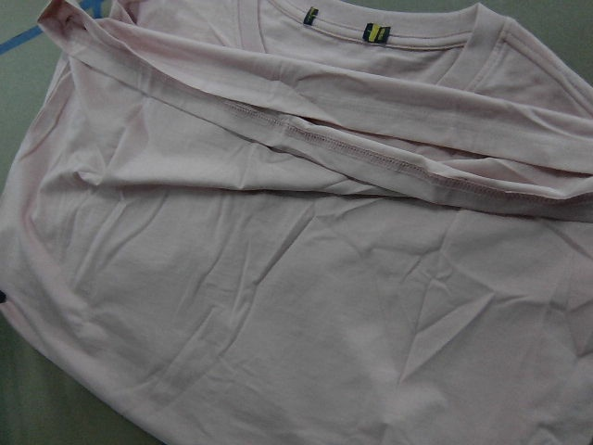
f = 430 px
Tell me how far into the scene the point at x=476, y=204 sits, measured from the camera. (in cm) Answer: Roughly 26.3 centimeters from the viewpoint.
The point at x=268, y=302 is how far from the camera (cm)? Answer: 30.6 centimeters.
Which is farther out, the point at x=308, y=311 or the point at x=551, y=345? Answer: The farther one is the point at x=308, y=311.
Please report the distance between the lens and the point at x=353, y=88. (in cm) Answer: The point at x=353, y=88 sits about 29.2 centimeters away.
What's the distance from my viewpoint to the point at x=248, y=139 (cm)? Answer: That's 31.5 centimeters.
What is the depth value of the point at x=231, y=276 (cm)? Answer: Roughly 31.6 centimeters.
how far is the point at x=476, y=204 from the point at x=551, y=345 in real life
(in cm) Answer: 9.2 centimeters or so.
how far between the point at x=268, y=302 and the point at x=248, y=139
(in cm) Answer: Roughly 11.9 centimeters.
